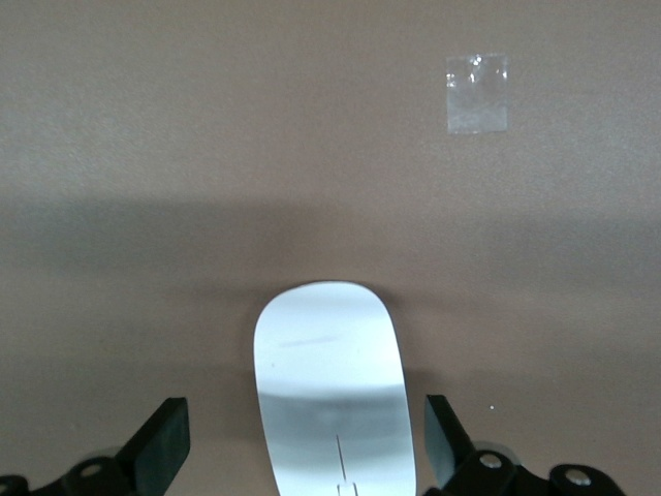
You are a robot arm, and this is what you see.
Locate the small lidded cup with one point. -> not visible
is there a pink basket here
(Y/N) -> N
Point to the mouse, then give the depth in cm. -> column 336, row 404, 16.4 centimetres
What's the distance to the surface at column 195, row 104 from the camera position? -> 15.6 centimetres
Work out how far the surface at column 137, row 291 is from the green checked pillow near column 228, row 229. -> no green checked pillow in view
